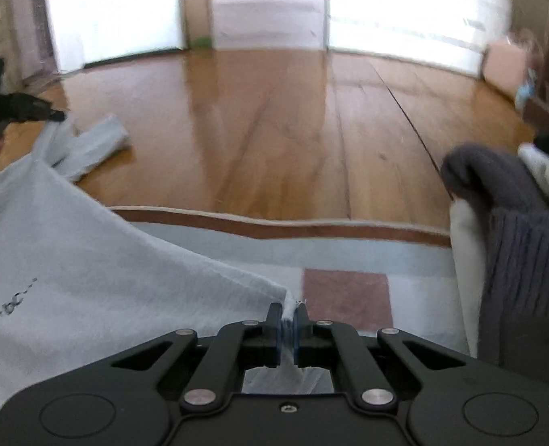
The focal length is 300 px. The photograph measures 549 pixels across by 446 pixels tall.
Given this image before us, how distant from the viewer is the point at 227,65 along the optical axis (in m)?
0.84

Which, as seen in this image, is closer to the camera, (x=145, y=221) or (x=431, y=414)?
(x=431, y=414)

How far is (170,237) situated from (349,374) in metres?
0.26

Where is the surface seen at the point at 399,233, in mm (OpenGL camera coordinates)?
(128, -10, -286)

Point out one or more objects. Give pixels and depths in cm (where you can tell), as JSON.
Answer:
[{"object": "rug", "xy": [344, 297], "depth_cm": 23.2}, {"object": "grey T-shirt", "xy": [90, 268]}]

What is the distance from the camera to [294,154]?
0.42 metres

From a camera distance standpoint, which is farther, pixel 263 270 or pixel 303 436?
pixel 263 270

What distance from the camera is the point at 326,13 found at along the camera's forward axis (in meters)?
0.92

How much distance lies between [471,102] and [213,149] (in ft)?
2.55

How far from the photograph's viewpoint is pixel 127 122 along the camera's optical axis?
53.5 cm

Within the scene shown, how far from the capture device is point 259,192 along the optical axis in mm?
352

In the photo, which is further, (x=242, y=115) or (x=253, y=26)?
(x=253, y=26)

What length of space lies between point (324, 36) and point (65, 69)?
1.52 metres

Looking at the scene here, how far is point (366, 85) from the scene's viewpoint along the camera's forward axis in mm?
701

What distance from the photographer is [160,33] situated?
1093mm

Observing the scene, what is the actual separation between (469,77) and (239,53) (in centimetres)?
95.0

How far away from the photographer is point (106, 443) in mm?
36

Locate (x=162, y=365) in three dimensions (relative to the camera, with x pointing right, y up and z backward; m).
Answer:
(-0.029, -0.036, -0.066)
